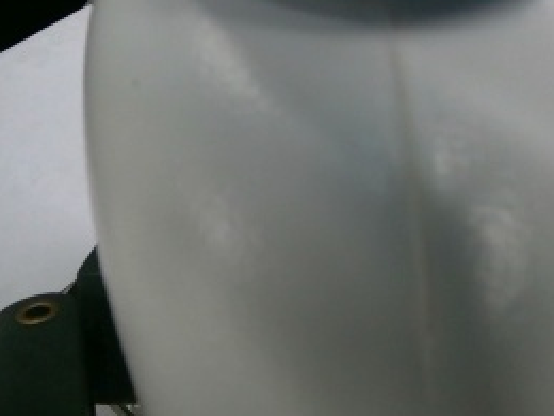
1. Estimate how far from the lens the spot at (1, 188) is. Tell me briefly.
That's 0.280m.
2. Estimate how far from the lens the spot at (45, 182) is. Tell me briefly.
That's 0.284m.
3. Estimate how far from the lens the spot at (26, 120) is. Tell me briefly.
That's 0.315m.
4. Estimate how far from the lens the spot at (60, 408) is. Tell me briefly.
That's 0.053m.
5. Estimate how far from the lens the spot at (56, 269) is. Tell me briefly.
That's 0.248m.
